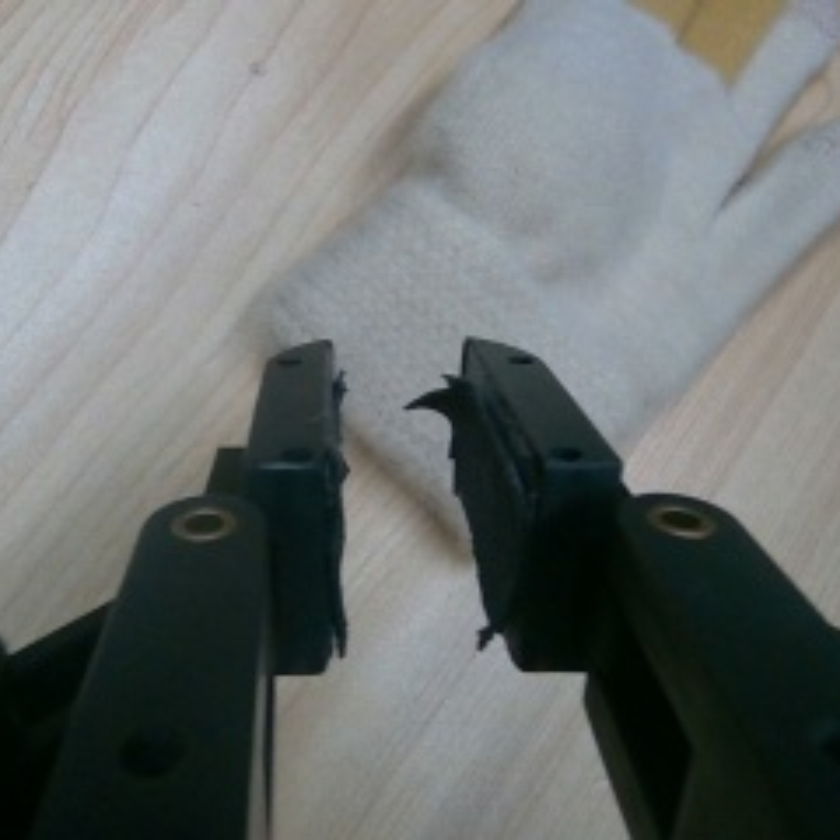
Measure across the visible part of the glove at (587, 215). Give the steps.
Actual size ≈ 9.3 cm
Opposite edges: (444, 84), (723, 340)
Apparent size = √((723 - 444)² + (340 - 84)²) = 379 px
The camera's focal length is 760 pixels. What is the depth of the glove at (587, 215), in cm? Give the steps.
Depth = focal length · actual size / apparent size = 760 · 9.3 / 379 = 18.6 cm
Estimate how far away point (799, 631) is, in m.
0.061
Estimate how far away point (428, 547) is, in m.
0.165
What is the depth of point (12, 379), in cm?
15.8
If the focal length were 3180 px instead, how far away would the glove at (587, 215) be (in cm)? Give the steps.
Depth = focal length · actual size / apparent size = 3180 · 9.3 / 379 = 78.0 cm
